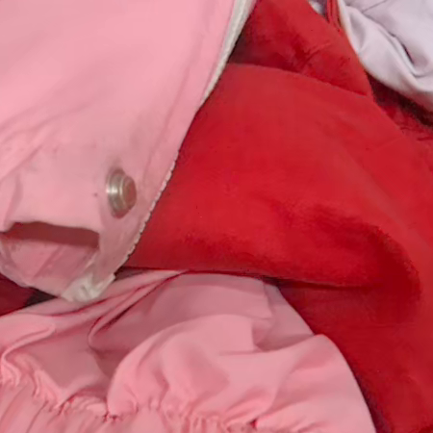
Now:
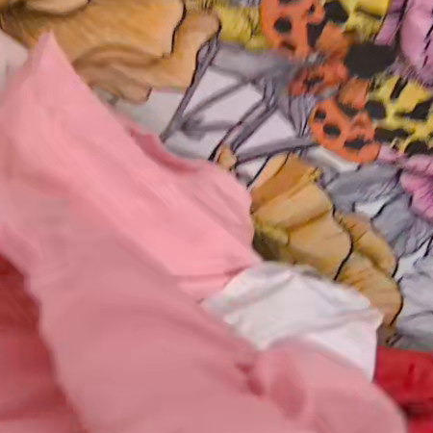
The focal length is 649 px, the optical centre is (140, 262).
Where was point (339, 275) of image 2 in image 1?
out of view
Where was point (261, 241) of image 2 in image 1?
hidden
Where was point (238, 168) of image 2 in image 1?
out of view
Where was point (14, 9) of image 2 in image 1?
out of view
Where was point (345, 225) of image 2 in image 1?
out of view
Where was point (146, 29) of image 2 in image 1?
out of view
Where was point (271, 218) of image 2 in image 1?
out of view
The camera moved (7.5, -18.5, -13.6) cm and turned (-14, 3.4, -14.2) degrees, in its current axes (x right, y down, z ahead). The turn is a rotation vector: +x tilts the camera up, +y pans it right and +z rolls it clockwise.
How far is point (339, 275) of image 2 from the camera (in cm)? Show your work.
In image 1: out of view, so can't triangulate
Estimated depth ≈ 51.4 cm
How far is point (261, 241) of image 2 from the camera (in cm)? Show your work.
In image 1: hidden, so can't triangulate
Estimated depth ≈ 51.4 cm
